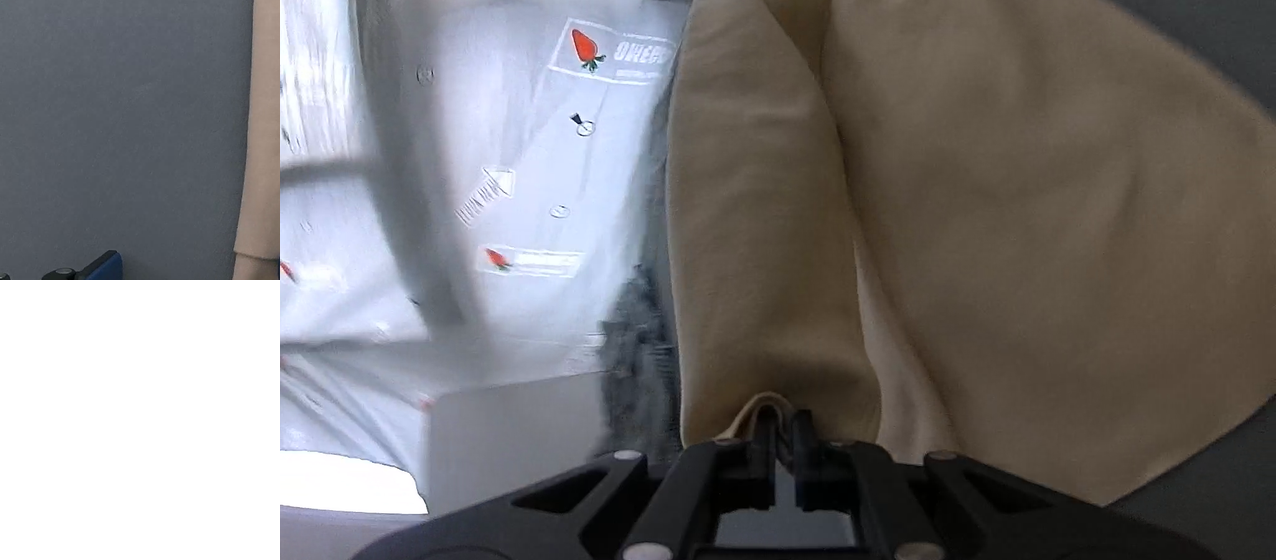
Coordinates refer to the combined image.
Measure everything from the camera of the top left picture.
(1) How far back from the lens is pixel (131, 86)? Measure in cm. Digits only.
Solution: 16.9
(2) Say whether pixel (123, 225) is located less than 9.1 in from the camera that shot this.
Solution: yes
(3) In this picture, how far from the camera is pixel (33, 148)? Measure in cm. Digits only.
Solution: 16.5
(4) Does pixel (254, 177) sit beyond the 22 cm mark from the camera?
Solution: no
